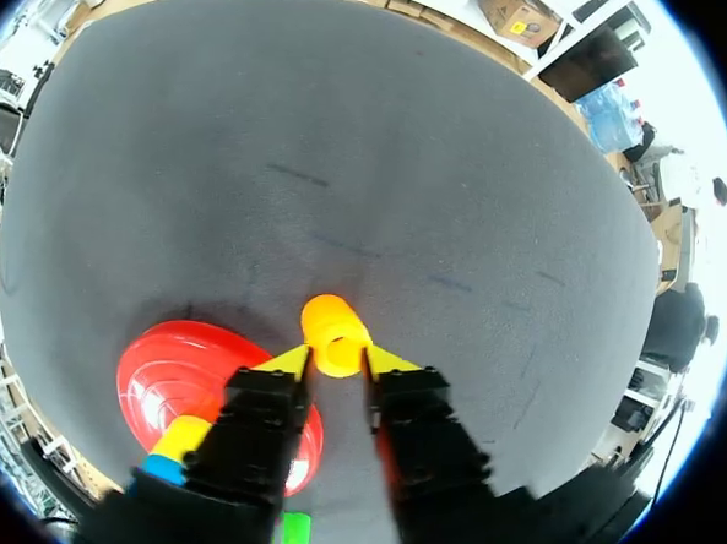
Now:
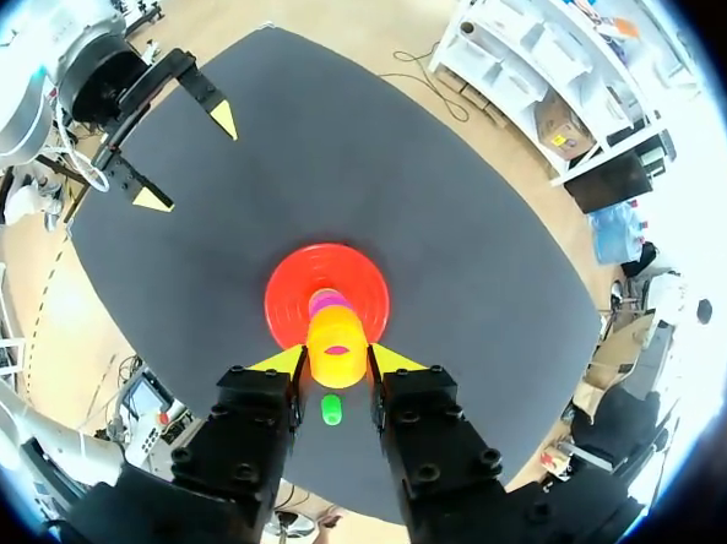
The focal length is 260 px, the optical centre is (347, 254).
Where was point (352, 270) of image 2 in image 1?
[195, 376]
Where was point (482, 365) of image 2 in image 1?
[523, 412]
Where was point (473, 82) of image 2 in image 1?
out of view
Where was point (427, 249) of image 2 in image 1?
[353, 261]
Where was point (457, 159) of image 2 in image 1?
[372, 39]
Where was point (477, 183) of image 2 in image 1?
[431, 69]
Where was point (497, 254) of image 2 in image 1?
[521, 208]
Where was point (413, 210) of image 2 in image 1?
[291, 179]
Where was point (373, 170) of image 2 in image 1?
[188, 137]
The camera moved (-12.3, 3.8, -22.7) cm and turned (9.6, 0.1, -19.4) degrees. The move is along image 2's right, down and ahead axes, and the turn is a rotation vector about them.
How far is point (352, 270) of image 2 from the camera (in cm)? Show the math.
Match in image 1: (195, 376)
Lens distortion: too large to triangulate
Depth by eye ≈ 34.2 cm
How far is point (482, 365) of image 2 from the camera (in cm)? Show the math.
Match in image 1: (523, 412)
Lens distortion: too large to triangulate
Depth by eye ≈ 36.8 cm
